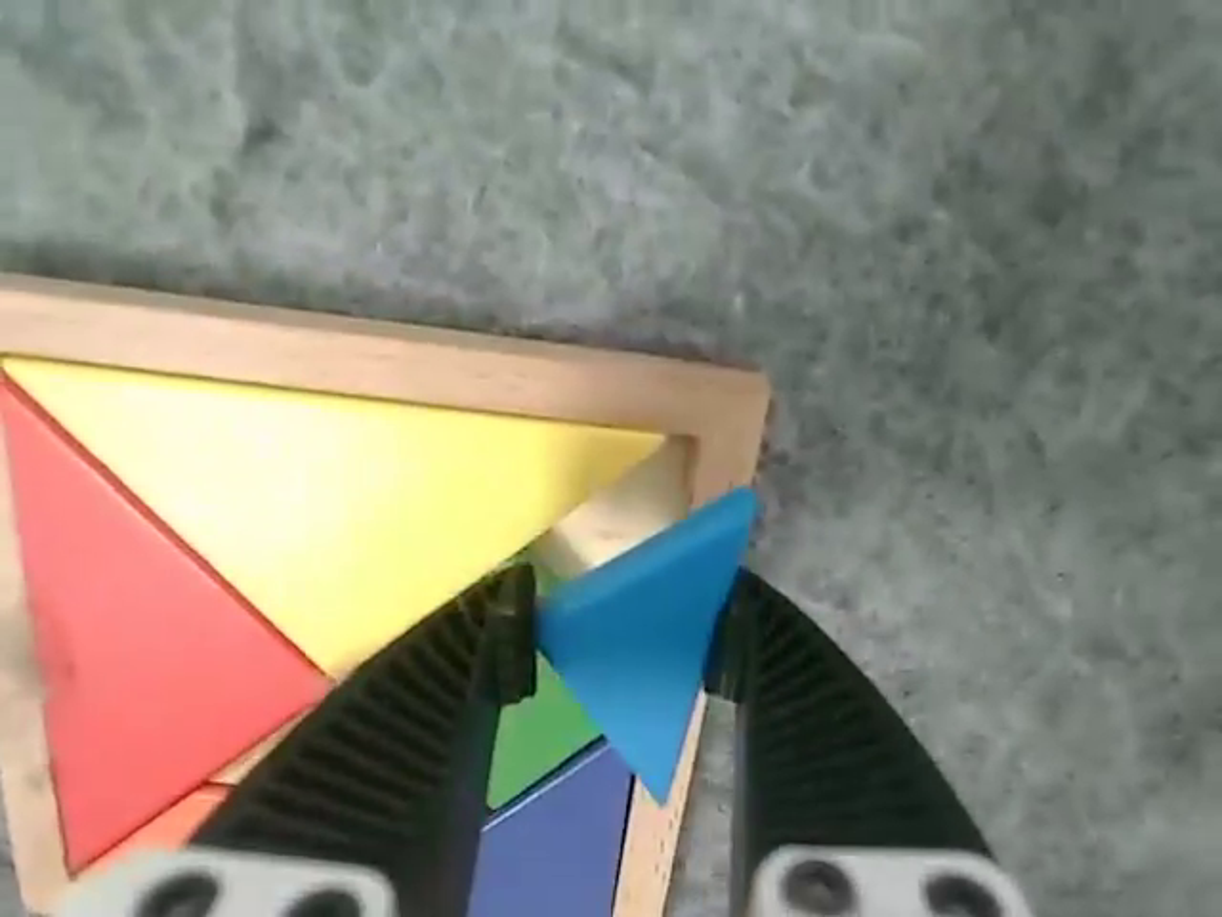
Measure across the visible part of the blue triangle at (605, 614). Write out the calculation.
Real span ≈ 2.4 cm
Edge pixels: (547, 596), (710, 647)
Apparent span = √((710 - 547)² + (647 - 596)²) = 171 px
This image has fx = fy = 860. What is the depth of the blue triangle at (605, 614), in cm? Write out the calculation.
Depth = focal length · real span / apparent span = 860 · 2.4 / 171 = 12.1 cm
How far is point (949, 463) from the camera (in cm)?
13.8
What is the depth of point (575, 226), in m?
0.127
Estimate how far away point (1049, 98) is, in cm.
12.0
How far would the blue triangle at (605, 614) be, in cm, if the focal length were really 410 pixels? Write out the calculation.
Depth = focal length · real span / apparent span = 410 · 2.4 / 171 = 5.8 cm
